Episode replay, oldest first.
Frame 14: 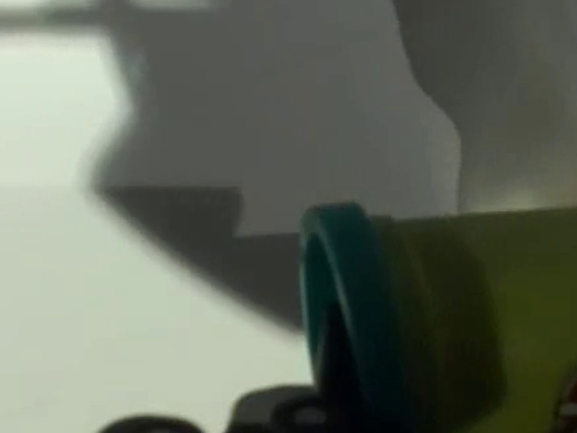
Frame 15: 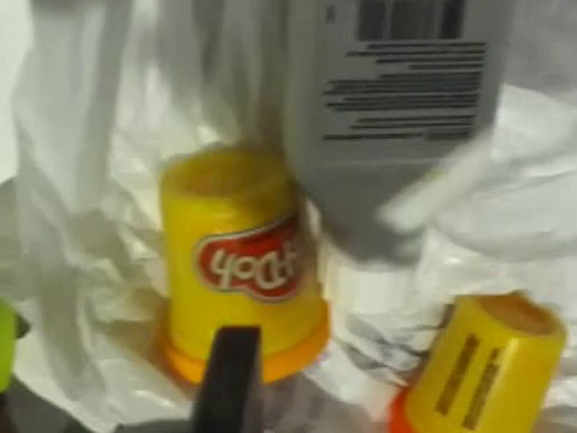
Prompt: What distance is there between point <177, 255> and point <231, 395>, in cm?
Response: approximately 14.1 cm

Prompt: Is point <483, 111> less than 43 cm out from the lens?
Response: yes

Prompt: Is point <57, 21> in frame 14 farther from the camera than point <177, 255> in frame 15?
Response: no

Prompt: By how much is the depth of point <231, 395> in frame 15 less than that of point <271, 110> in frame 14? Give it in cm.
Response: 10.2 cm

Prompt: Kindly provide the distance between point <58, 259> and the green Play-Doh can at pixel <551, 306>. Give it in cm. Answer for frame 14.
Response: approximately 14.7 cm

